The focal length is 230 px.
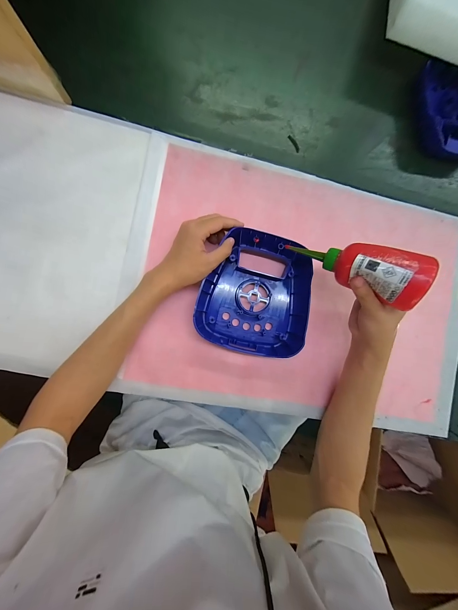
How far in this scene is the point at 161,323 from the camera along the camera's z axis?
348 mm

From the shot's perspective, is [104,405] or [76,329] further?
[104,405]

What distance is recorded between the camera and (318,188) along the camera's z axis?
399 millimetres

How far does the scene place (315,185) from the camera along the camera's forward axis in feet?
1.306

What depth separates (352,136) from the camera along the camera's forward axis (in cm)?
42.2

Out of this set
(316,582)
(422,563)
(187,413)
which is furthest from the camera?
(422,563)

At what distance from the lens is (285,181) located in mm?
386

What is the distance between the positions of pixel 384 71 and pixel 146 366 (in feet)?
2.104

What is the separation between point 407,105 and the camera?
41.7cm

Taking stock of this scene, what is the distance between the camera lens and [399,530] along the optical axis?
3.637ft

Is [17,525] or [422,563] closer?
[17,525]

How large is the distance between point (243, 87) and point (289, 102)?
8.3 centimetres

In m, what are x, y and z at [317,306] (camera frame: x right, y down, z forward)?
(0.157, 0.002, 0.416)

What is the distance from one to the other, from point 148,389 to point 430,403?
0.493 m

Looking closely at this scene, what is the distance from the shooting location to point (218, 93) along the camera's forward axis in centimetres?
38.9

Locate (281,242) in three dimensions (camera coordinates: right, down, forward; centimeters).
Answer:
(8.1, -9.7, 35.9)

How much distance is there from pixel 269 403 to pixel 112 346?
0.262 metres

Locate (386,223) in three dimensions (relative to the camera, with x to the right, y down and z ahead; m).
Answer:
(0.277, -0.144, 0.412)

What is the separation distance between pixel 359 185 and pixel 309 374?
1.167ft

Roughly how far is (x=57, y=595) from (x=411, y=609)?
1.150 metres

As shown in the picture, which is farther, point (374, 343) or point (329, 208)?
point (329, 208)

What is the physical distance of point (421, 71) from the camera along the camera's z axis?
40.2 cm

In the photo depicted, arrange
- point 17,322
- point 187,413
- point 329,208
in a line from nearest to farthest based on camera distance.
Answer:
point 17,322
point 329,208
point 187,413
